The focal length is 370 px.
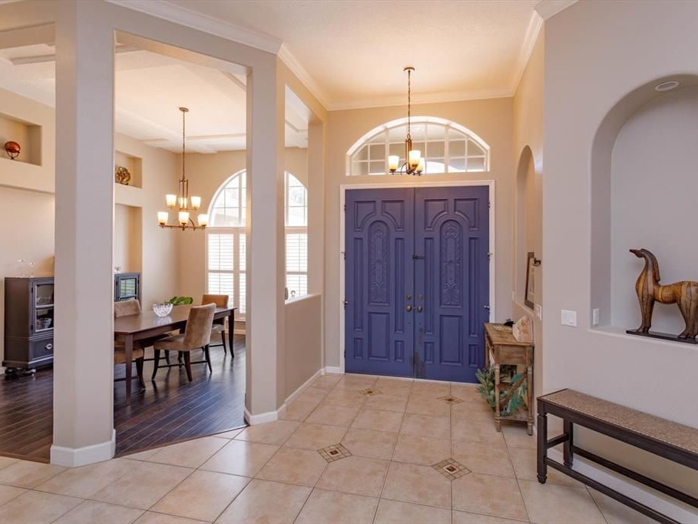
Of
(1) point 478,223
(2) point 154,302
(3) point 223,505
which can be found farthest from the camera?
(2) point 154,302

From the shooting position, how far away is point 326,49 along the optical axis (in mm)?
3603

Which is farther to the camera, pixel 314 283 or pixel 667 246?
pixel 314 283

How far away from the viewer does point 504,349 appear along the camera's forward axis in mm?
3285

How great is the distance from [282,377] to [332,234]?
1958 mm

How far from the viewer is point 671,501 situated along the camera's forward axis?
82.2 inches

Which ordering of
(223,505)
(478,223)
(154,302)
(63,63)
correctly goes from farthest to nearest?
(154,302) > (478,223) > (63,63) > (223,505)

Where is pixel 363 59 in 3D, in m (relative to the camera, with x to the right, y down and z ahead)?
(0.15, -2.03, 3.75)

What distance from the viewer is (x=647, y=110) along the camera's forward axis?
7.93 feet

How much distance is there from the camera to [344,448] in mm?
2977

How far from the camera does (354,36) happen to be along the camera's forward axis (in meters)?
3.36

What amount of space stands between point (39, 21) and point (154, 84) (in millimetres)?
1889

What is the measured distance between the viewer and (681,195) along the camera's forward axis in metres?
2.28

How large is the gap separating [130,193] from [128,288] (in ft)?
5.52

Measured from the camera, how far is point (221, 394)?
417 centimetres

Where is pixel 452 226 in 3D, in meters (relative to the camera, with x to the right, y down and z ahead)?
(1.27, -0.43, 4.50)

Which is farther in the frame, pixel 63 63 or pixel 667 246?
pixel 63 63

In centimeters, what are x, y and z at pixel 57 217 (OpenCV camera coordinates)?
(-208, -32, 278)

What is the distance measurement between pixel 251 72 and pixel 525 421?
3952 millimetres

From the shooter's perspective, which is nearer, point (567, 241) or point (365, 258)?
point (567, 241)

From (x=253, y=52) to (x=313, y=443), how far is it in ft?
11.3

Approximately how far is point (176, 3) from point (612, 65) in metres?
3.21

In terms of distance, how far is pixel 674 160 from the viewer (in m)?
2.31
